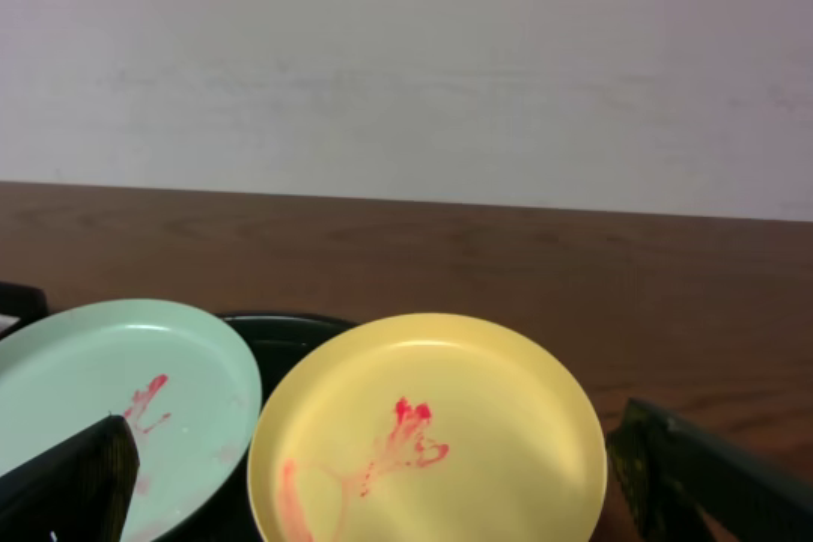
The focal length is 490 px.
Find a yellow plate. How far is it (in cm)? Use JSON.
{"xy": [428, 441], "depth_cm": 27.9}
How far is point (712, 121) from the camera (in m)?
0.53
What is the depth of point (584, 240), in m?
0.50
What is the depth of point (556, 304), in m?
0.41
